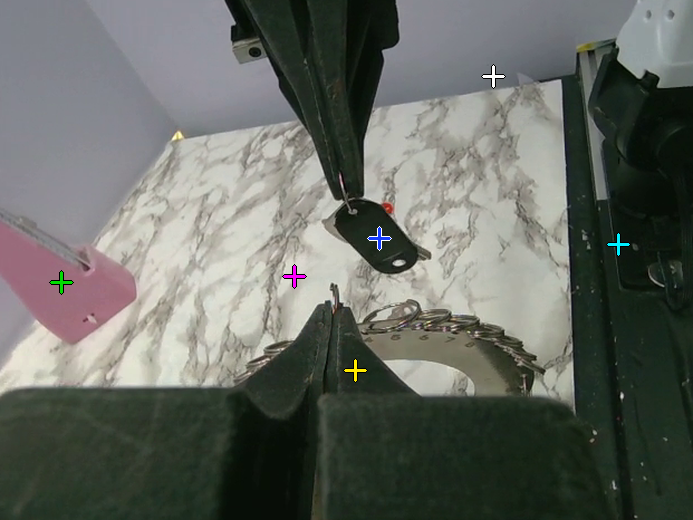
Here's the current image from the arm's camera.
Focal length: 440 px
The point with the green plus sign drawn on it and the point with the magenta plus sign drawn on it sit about 291 mm from each other.
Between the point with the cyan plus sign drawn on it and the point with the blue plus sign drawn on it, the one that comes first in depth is the point with the blue plus sign drawn on it.
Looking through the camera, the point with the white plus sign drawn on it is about 661 mm away.
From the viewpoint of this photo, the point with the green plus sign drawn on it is 535 mm away.
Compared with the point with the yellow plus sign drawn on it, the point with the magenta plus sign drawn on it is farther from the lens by 425 mm.
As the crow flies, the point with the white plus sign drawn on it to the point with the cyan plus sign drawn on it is 378 mm.
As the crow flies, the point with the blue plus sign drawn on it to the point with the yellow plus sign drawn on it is 103 mm.
